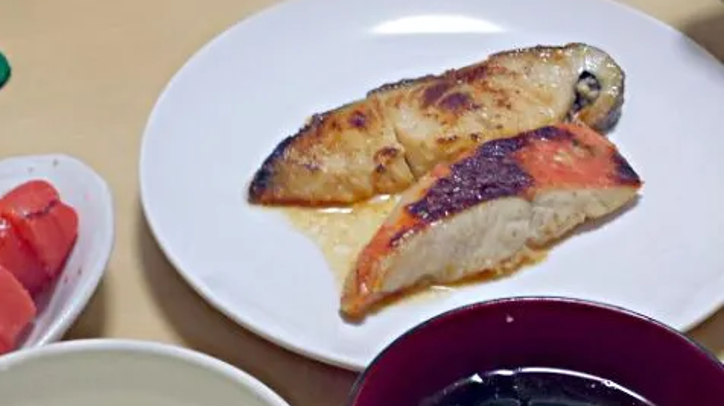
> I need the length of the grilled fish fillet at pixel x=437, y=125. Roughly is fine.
Measured along its longest side, the grilled fish fillet at pixel x=437, y=125 is about 130 mm.
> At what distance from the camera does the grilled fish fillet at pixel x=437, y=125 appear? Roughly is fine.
Along the camera's viewing axis, the grilled fish fillet at pixel x=437, y=125 is 664 mm out.
